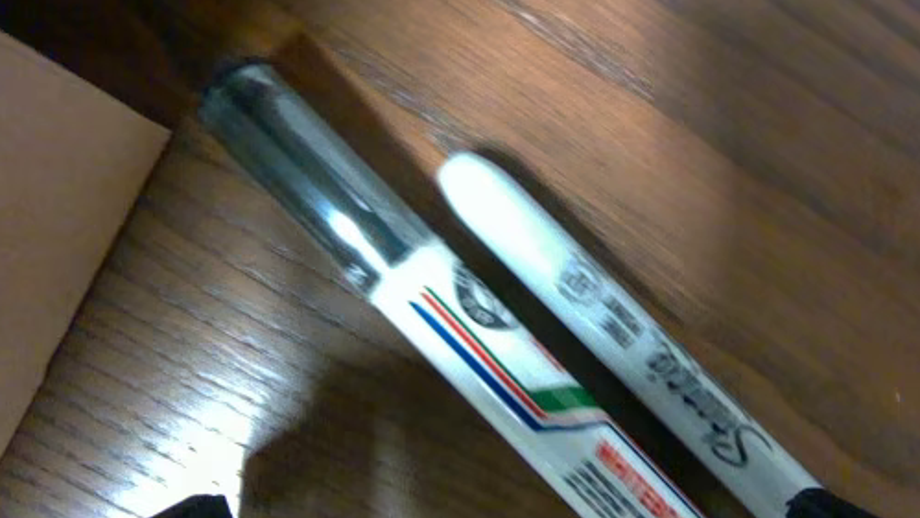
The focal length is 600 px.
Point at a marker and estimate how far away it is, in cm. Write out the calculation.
Location: (406, 273)
Edges: (471, 403), (536, 340)
Size in pixels = √((536 − 471)² + (403 − 340)²) = 91 px
Real size ≈ 1.4 cm
Distance from the camera = focal length × real size / size in pixels = 600 × 1.4 / 91 = 9.2 cm
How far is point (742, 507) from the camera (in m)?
0.11
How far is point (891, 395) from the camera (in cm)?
11.3
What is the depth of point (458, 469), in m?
0.11
